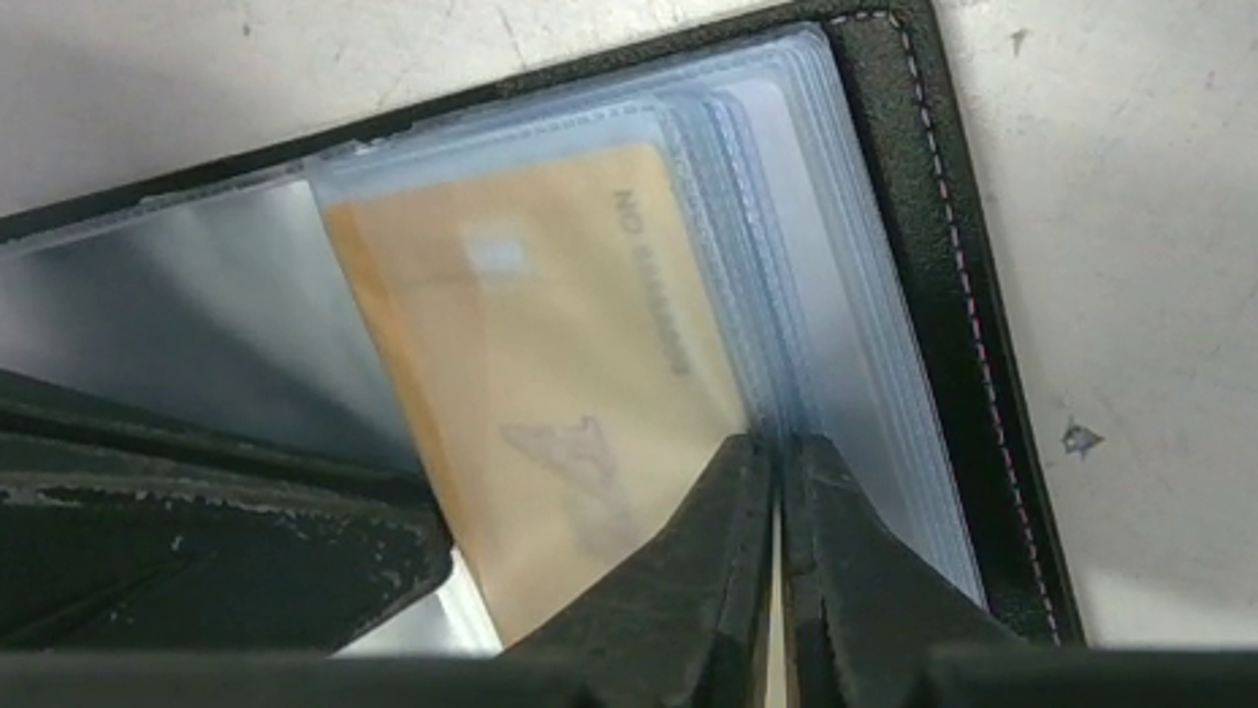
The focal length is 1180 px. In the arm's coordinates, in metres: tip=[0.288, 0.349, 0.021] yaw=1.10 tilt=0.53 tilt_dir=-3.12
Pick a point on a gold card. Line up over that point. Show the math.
Gold card: at (524, 278)
Spot straight below the gripper: (804, 403)
Offset right in the picture ≈ -0.036 m
Offset up in the picture ≈ 0.018 m
Picture right, in the arm's axes = (cos(yaw), sin(yaw)) = (cos(1.10), sin(1.10)) = (0.454, 0.891)
Picture up, in the arm's axes = (-sin(yaw), cos(yaw)) = (-0.891, 0.454)
Move = offset right * picture right + offset up * picture up = -0.036 * (0.454, 0.891) + 0.018 * (-0.891, 0.454) = (-0.032, -0.024) m
New position = tip + move = (0.288, 0.349) + (-0.032, -0.024) = (0.256, 0.325) m
Length of the move = sqrt((-0.032)^2 + (-0.024)^2) = 0.040 m
Lined up before the move (within 0.02 m)? 0.040 >= 0.02, so no
